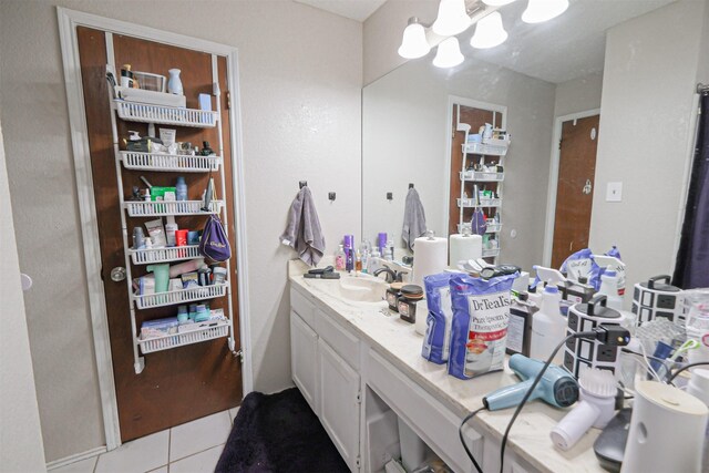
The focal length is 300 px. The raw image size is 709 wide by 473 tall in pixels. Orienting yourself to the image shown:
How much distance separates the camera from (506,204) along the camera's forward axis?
1.35 metres

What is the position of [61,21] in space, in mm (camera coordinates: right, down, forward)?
(-1336, -980, 1375)

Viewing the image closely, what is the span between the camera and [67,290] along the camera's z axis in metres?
1.52

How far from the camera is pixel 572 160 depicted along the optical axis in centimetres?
107

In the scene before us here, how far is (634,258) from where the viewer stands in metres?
0.96

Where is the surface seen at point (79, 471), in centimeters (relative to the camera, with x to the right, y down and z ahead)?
(-141, 120, 154)

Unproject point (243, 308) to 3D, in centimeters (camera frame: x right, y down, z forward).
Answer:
(-72, 46, 194)

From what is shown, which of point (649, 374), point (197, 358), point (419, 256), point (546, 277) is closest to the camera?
point (649, 374)

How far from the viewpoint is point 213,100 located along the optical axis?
172cm

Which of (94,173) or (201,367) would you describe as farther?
(201,367)

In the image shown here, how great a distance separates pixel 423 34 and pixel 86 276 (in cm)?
217

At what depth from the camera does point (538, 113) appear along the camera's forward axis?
46.3 inches

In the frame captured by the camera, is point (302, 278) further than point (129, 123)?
Yes

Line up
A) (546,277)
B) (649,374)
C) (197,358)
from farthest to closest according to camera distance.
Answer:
(197,358) → (546,277) → (649,374)

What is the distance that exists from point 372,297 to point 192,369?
3.87 ft

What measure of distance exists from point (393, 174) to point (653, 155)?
1.30 meters

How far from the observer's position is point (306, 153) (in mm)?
2037

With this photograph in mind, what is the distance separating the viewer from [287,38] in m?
1.91

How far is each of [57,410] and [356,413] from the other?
156 centimetres

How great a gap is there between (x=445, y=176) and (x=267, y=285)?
51.7 inches

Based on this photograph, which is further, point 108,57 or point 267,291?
point 267,291

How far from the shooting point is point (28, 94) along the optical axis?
137 centimetres

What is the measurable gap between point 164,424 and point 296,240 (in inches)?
52.6
